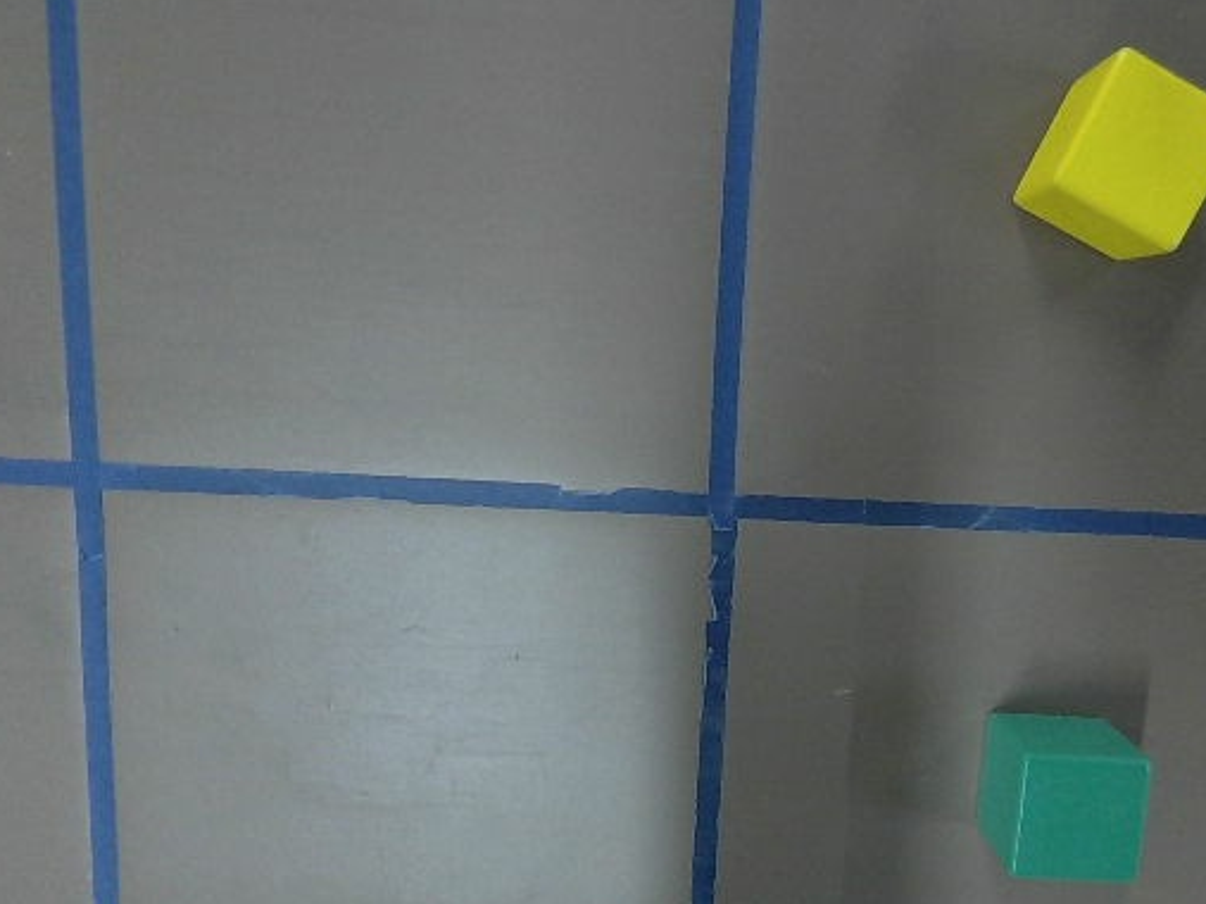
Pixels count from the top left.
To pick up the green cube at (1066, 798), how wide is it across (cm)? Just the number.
6.6

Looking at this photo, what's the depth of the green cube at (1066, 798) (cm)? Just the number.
40.8

